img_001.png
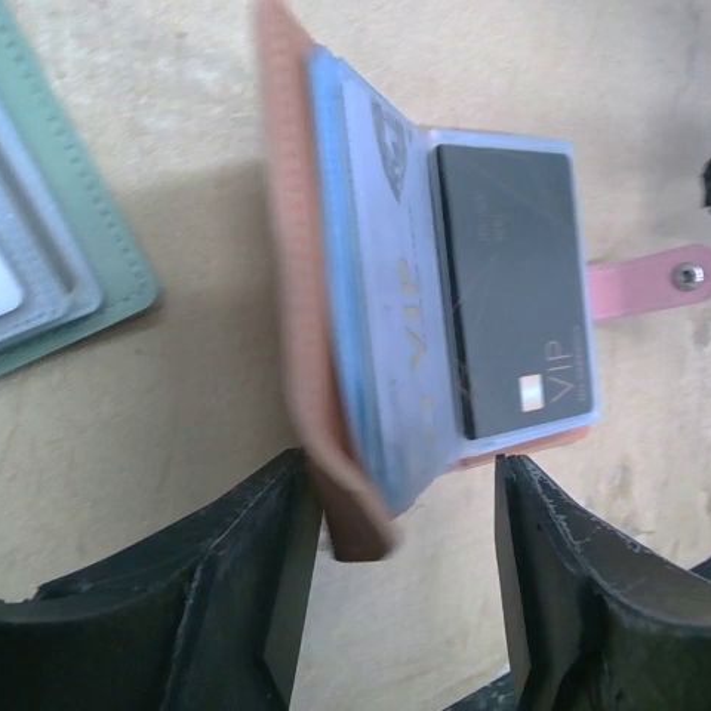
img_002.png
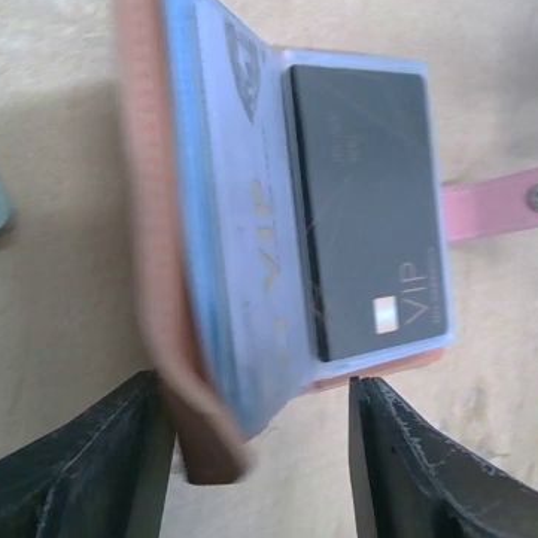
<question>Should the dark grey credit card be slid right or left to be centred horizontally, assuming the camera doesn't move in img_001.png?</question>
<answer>Left</answer>
